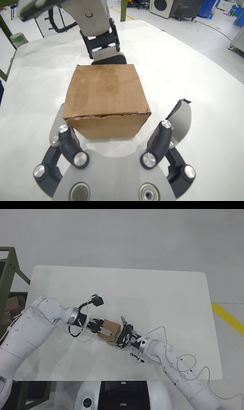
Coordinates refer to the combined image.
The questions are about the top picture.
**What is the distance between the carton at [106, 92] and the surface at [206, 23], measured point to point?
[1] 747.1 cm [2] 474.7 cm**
2

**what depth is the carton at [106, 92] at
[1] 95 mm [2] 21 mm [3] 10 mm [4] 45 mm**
1

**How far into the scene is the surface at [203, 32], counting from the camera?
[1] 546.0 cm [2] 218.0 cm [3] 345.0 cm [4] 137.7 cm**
2

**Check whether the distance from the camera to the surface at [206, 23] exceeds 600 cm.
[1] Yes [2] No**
2

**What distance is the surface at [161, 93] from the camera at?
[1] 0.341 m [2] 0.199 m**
2

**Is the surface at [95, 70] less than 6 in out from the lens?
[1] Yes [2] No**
1

